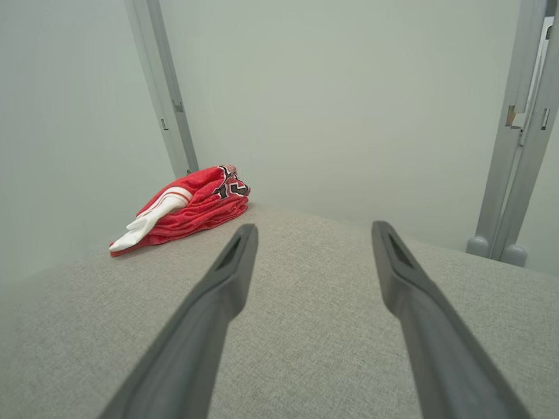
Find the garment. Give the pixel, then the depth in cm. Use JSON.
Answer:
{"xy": [188, 203], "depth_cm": 44.3}

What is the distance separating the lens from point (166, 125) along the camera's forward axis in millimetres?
1002

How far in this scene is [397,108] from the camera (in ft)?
1.899

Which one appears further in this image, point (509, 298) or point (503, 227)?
point (503, 227)

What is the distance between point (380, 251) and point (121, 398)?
0.078m

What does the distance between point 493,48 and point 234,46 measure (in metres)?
0.626

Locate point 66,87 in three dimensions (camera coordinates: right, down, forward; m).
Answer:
(-0.551, -0.318, 0.768)

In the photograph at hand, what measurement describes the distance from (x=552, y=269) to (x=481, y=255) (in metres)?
0.123

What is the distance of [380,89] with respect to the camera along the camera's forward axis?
0.585m

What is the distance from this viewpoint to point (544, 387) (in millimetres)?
176

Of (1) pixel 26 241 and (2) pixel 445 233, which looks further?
(1) pixel 26 241

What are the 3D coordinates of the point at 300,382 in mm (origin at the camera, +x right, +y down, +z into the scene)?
(16, 127, 210)

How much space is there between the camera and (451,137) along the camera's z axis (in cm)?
53.2

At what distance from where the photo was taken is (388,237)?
3.76 inches

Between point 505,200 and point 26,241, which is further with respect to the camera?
point 26,241

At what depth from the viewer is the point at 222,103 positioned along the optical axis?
36.23 inches

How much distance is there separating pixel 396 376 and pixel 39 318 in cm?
36.8

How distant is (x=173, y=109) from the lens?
3.325 ft
